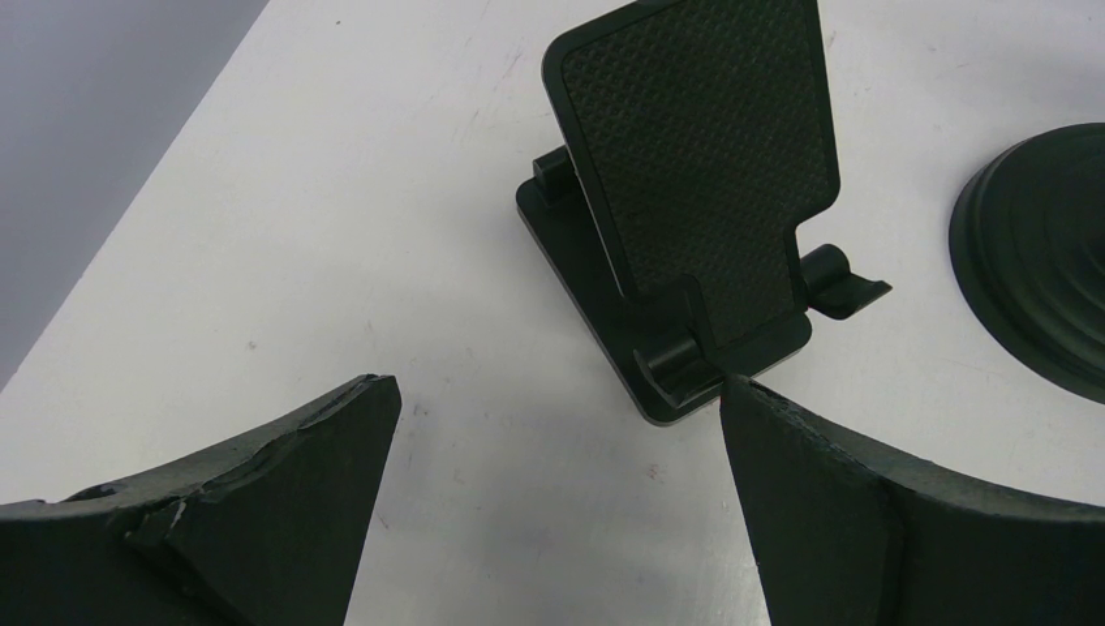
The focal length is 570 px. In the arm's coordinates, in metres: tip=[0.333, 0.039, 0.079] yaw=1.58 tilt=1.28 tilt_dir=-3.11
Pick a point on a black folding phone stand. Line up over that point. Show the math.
Black folding phone stand: pixel (692, 170)
Where the gripper would land: (570, 440)
Offset right in the picture ≈ 0.036 m
Offset up in the picture ≈ 0.051 m
Picture right, in the arm's axes = (cos(yaw), sin(yaw)) = (cos(1.58), sin(1.58)) = (-0.009, 1.000)
Picture up, in the arm's axes = (-sin(yaw), cos(yaw)) = (-1.000, -0.009)
Move = offset right × picture right + offset up × picture up = 0.036 × (-0.009, 1.000) + 0.051 × (-1.000, -0.009) = (-0.051, 0.036) m
New position = tip + move = (0.333, 0.039) + (-0.051, 0.036) = (0.282, 0.075) m
Distance to move = √((-0.051)² + 0.036²) = 0.062 m
Already lined up (within 0.02 m)? 0.062 ≥ 0.02, so no
